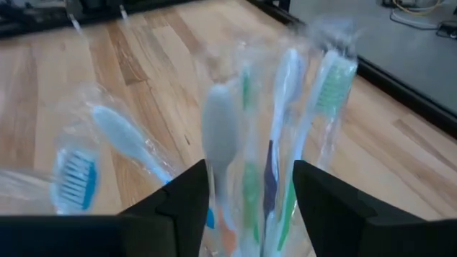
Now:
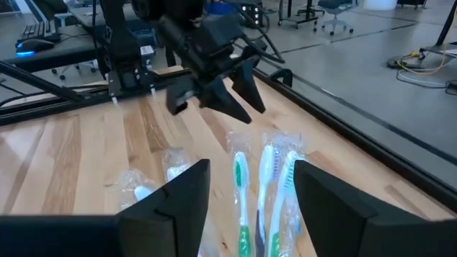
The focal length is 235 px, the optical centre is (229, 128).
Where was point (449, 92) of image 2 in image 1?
[440, 34]
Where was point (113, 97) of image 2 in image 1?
[74, 20]
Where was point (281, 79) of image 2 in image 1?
[277, 3]
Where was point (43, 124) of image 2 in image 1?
out of view
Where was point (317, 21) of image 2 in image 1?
out of view
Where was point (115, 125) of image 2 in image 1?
[80, 54]
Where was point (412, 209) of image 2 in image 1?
[422, 144]
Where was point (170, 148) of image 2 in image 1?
[149, 80]
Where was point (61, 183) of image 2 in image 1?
[16, 121]
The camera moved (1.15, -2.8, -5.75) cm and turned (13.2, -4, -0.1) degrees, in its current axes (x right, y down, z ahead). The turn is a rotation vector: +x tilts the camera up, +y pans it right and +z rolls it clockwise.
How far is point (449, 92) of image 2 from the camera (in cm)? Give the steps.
In image 1: (440, 34)
Lens distortion: small
With the camera's turn undone = (440, 34) rotated by (-13.2, 4, 0.1) degrees = (457, 89)
Shift in x = 457 - 449 = 8 px, too small to triangulate
Depth by eye ≈ 234.9 cm
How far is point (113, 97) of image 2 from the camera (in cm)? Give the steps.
In image 1: (74, 20)
Lens distortion: small
With the camera's turn undone = (74, 20) rotated by (-13.2, 4, 0.1) degrees = (107, 83)
Shift in y = 83 - 97 = -14 px
Pixels from centre = 83 - 128 = -45 px
Depth = (focal length · move down - pixels from centre · move ahead) / shift = (235 · (-2.8) - (-45) · (-5.75)) / (-14) = (-658 - 258.75) / (-14) = -916.75 / (-14) = 65.5 cm
